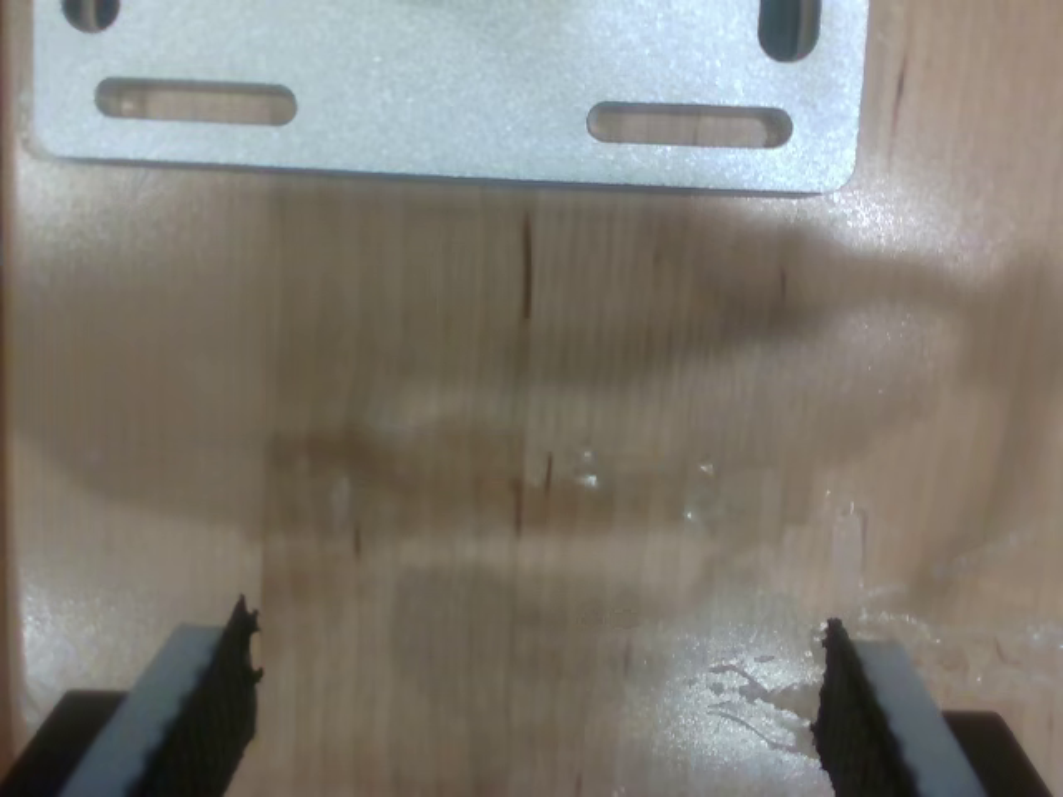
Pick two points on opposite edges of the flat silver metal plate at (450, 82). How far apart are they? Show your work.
Real size ≈ 12.3 cm
Opposite edges: (34, 97), (861, 97)
Size in pixels = 861 − 34 = 827 px
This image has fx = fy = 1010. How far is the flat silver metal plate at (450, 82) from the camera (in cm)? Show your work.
Depth = focal length × real size / size in pixels = 1010 × 12.3 / 827 = 15.0 cm
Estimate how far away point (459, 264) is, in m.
0.158
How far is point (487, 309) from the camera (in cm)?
16.0
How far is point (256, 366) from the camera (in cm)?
16.2
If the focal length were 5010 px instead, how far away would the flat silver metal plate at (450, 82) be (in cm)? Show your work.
Depth = focal length × real size / size in pixels = 5010 × 12.3 / 827 = 74.5 cm
